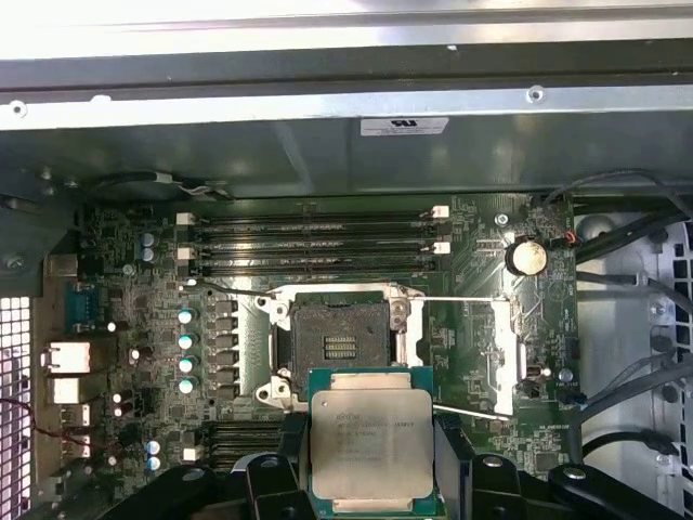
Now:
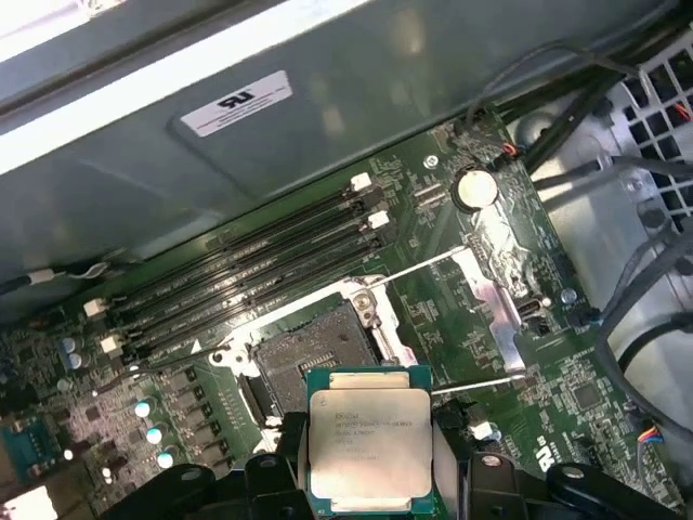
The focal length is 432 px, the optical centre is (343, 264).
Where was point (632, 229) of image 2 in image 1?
[641, 343]
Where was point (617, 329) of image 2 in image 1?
[592, 420]
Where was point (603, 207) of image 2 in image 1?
[624, 316]
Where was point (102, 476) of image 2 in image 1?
[128, 355]
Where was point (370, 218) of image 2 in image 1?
[436, 244]
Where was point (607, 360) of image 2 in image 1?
[576, 440]
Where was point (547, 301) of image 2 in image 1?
[547, 372]
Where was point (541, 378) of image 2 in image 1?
[515, 432]
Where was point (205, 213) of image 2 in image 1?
[306, 183]
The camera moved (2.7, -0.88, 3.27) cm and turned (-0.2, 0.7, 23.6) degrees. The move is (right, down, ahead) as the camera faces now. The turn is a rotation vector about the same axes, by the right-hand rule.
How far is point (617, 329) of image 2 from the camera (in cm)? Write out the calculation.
Match in image 1: (592, 420)
Lens distortion: small
Corrected for the turn = (592, 420) rotated by (0.2, -0.7, -23.6) degrees = (626, 307)
Disparity in y = 307 − 329 = -22 px
Pixels from centre = 307 − 264 = 43 px
Depth = (focal length × move down − pixels from centre × move ahead) / disparity = (432 × (-0.88) − 43 × 3.27) / (-22) = (-380.16 − 140.61) / (-22) = -520.77 / (-22) = 23.7 cm
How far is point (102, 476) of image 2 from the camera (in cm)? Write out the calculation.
Match in image 1: (128, 355)
Lens distortion: small
Corrected for the turn = (128, 355) rotated by (0.2, -0.7, -23.6) degrees = (176, 434)
Disparity in x = 176 − 102 = 74 px
Pixels from centre = 176 − 343 = -167 px
Depth = (focal length × move right − pixels from centre × move ahead) / disparity = (432 × 2.7 − (-167) × 3.27) / 74 = (1166.4 − (-546.09)) / 74 = 1712.49 / 74 = 23.1 cm
